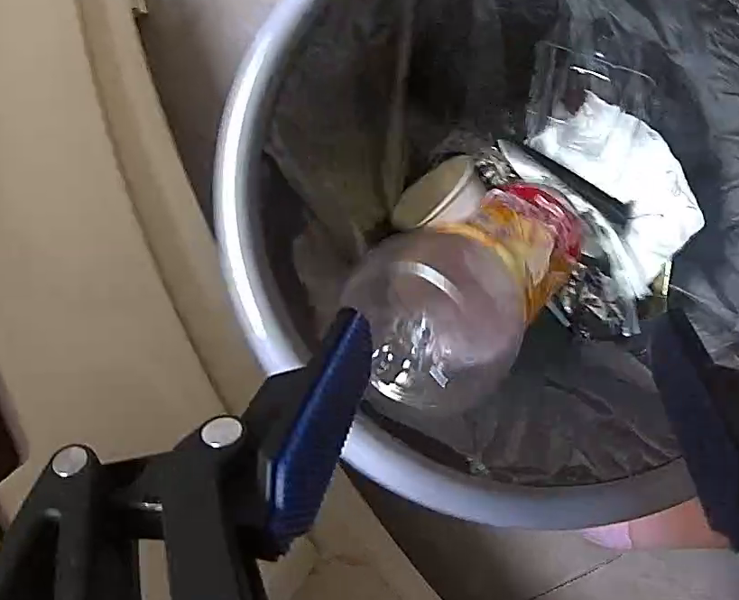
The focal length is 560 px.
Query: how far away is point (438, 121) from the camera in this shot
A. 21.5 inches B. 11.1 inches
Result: B. 11.1 inches
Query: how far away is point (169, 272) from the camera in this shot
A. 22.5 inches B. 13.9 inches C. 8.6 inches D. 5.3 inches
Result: B. 13.9 inches
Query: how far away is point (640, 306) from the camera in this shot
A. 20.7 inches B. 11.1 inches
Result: B. 11.1 inches
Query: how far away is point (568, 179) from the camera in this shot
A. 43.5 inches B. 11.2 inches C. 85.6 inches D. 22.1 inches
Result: B. 11.2 inches
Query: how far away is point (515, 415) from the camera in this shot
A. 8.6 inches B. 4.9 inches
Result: A. 8.6 inches
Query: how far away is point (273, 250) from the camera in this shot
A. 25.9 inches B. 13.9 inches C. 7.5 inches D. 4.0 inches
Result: C. 7.5 inches
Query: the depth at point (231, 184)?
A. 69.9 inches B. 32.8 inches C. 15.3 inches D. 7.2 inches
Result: D. 7.2 inches
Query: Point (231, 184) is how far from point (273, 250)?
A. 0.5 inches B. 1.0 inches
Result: B. 1.0 inches
